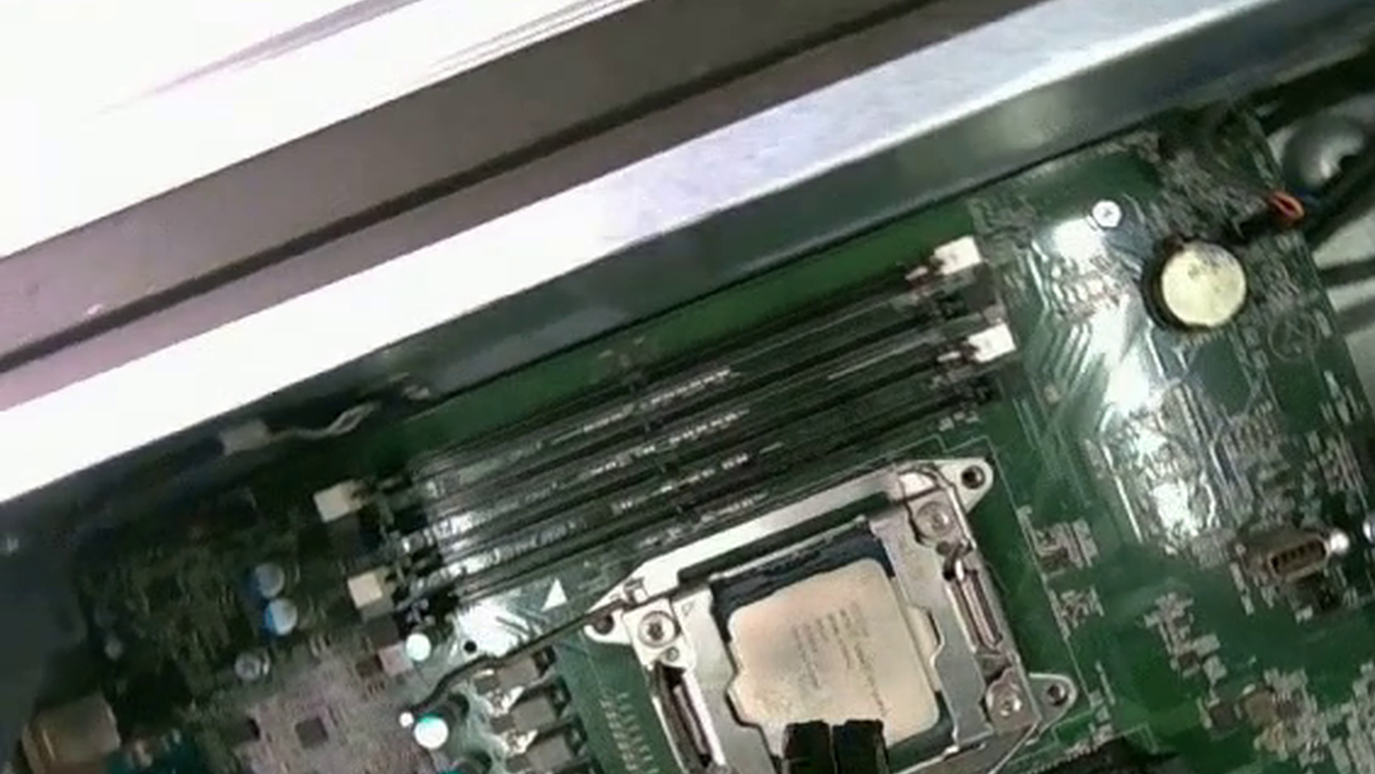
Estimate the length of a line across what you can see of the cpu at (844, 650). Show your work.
Physical size ≈ 4.7 cm
Opposite edges: (731, 656), (933, 647)
Size in pixels = √((933 − 731)² + (656 − 647)²) = 202 px
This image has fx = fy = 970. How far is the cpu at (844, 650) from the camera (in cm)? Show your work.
Depth = focal length × physical size ÷ size in pixels = 970 × 4.7 ÷ 202 = 22.6 cm
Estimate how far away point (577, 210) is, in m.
0.079
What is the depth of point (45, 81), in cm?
24.2
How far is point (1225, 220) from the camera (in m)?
0.231
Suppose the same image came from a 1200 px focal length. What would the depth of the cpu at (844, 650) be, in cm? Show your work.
Depth = focal length × physical size ÷ size in pixels = 1200 × 4.7 ÷ 202 = 27.9 cm
